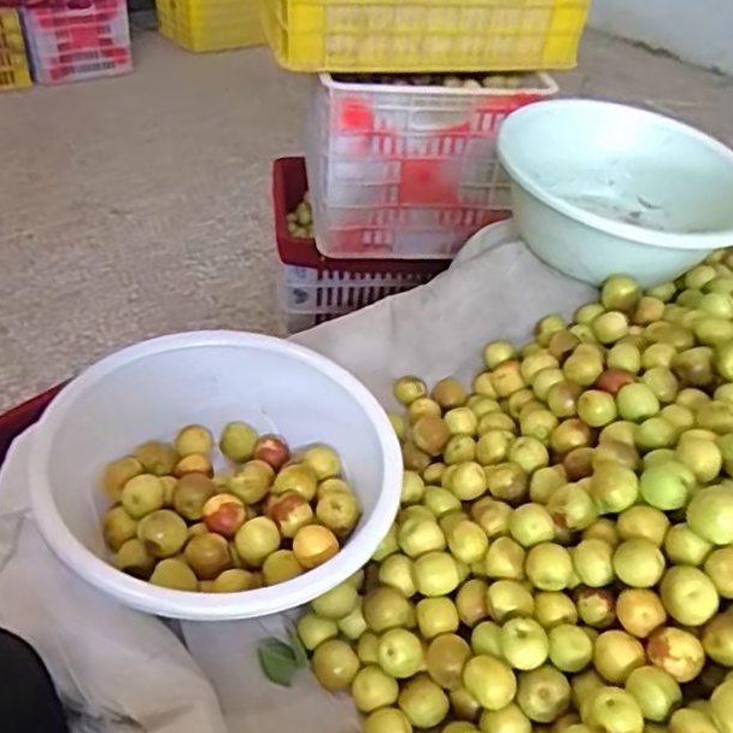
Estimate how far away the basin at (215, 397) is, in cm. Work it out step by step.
Edge pixels: (28, 470), (404, 470)
Real size ≈ 31.4 cm
Size in pixels = 404 - 28 = 376 px
Focal length ≈ 730 px
Depth = focal length × real size / size in pixels = 730 × 31.4 / 376 = 61.0 cm
